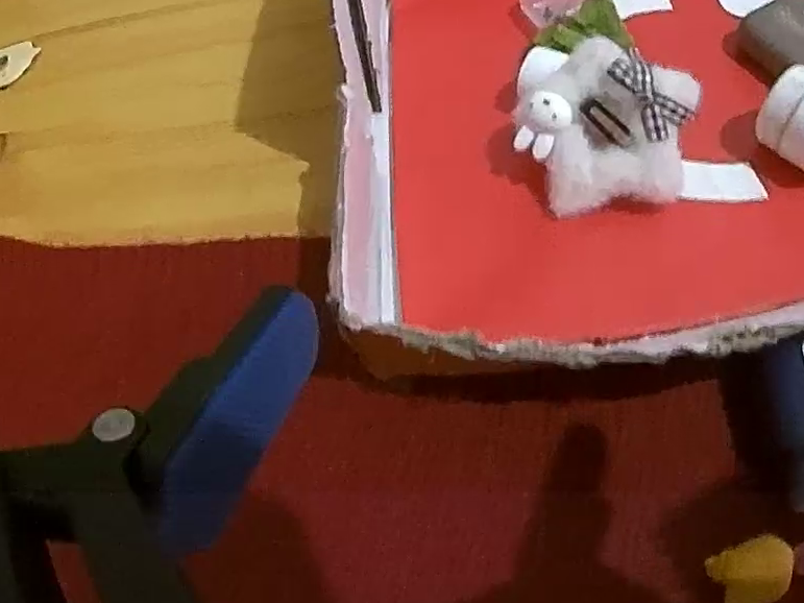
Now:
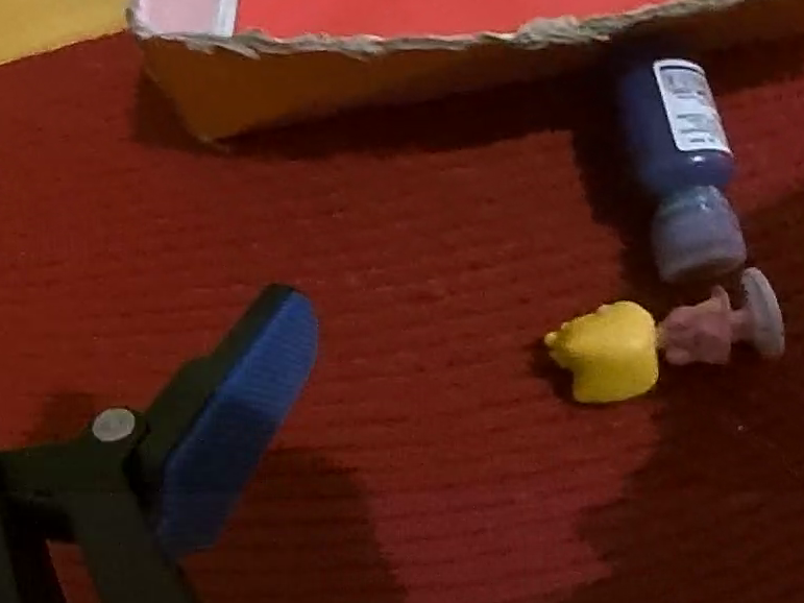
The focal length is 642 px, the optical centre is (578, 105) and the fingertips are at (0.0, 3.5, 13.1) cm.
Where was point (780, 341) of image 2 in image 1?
out of view
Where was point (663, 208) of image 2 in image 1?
[799, 463]
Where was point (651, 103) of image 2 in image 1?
[800, 383]
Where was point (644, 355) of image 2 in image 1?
[786, 578]
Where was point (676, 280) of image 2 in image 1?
out of view
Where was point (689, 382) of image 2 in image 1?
out of view
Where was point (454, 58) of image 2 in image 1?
[649, 359]
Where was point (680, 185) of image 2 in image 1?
out of view
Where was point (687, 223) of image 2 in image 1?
out of view
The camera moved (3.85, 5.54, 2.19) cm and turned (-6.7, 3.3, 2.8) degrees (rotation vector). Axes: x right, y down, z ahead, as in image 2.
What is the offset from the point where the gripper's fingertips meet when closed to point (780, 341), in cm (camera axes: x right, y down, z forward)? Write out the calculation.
Same point in image 1: out of view, so can't triangulate
Depth ≈ 12.9 cm
Right of the camera ≈ 4.4 cm
Down from the camera ≈ 5.2 cm
Offset = (right, down, depth) - fingertips = (4.4, 5.2, 12.9) - (0.0, 3.5, 13.1) = (4.4, 1.7, -0.2) cm
Between the fingers? maybe
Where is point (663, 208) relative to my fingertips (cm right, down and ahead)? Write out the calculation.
Same point in image 1: (799, 463)
Lens distortion: too large to triangulate
Depth ≈ 14.1 cm
Right of the camera = (x - centre x) × depth / focal length = (663 - 578) × 14.1 / 642 = 1.9 cm
Down from the camera = (y - centre y) × depth / focal length = (208 - 105) × 14.1 / 642 = 2.3 cm
Offset = (right, down, depth) - fingertips = (1.9, 2.3, 14.1) - (0.0, 3.5, 13.1) = (1.9, -1.2, 1.0) cm
Between the fingers? maybe
